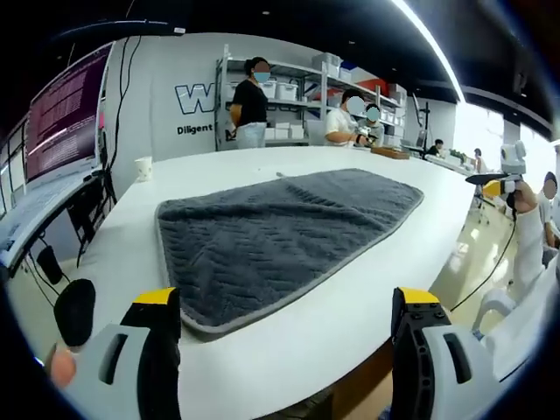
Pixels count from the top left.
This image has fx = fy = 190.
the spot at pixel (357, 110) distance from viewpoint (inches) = 64.9
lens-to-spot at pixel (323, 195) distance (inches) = 16.6
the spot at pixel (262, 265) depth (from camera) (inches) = 8.3
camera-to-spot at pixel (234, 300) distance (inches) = 6.3
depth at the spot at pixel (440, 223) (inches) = 12.7
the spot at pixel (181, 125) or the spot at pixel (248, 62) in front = spot at pixel (248, 62)
